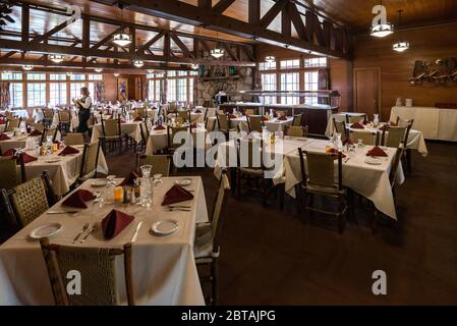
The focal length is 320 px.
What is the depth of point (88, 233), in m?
2.02
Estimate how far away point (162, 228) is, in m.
2.03
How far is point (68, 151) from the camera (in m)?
4.43
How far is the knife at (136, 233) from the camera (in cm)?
197.6
